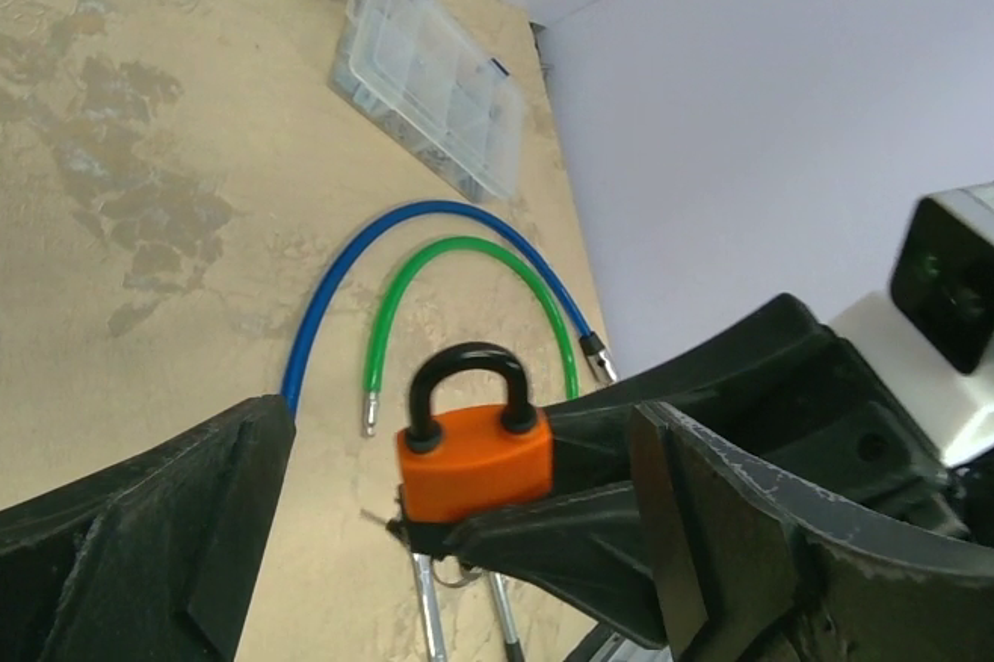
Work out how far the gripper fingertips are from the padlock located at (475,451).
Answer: About 3.1 cm
